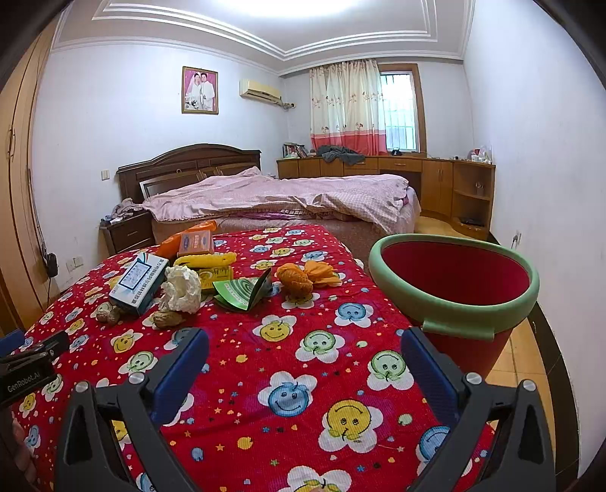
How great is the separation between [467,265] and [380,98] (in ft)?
11.515

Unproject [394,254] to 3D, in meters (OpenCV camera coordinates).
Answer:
(0.143, -0.013, 0.347)

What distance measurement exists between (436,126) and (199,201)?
3213 mm

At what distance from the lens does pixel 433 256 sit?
36.6cm

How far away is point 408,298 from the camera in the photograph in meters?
0.210

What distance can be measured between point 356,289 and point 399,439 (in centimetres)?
16.6

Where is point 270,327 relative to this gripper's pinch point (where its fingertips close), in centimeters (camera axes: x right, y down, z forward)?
(-3.1, 2.1, 7.3)

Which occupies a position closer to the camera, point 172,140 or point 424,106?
point 172,140

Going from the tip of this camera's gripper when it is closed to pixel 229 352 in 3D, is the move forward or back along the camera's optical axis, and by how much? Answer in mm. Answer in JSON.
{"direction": "forward", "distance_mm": 43}

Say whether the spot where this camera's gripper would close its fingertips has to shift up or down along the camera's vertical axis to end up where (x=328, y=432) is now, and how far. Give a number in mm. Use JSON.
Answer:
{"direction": "down", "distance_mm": 60}

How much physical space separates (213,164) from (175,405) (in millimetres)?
2918

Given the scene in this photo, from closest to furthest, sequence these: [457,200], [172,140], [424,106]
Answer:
[172,140], [457,200], [424,106]

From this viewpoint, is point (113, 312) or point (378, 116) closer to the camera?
point (113, 312)

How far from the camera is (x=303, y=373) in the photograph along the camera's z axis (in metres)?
0.151

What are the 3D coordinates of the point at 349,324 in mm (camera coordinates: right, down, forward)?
(40, 54, 197)

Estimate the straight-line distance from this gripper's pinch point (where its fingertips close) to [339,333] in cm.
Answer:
6.9

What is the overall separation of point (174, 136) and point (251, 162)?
126.6 centimetres

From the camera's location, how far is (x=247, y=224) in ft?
3.747

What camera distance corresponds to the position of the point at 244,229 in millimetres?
1156

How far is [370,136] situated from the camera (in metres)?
3.020

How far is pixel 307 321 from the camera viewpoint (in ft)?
0.677

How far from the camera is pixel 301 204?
102.7cm

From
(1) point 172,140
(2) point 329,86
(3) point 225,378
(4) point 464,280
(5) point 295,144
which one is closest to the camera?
(3) point 225,378

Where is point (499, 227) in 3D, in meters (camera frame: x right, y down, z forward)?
(1.763, -0.325, 1.529)

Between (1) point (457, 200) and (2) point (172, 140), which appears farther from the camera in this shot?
(1) point (457, 200)

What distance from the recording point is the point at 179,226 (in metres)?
1.438

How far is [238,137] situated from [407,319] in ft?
10.877
